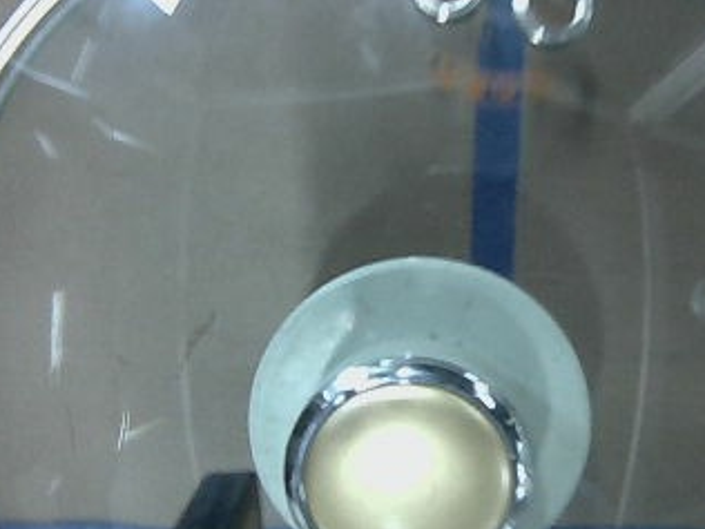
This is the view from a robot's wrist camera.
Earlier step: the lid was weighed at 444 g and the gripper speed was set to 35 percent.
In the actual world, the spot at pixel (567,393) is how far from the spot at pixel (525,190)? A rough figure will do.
about 50 millimetres
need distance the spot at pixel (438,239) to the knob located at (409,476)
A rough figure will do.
about 75 millimetres
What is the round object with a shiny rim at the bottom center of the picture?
It looks like the knob of a lid.
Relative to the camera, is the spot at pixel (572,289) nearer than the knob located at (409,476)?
no
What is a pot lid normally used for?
Covering a pot or pan
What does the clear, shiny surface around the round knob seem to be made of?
It seems to be made of clear glass.
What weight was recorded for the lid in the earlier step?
The lid's recorded weight was 444 g.
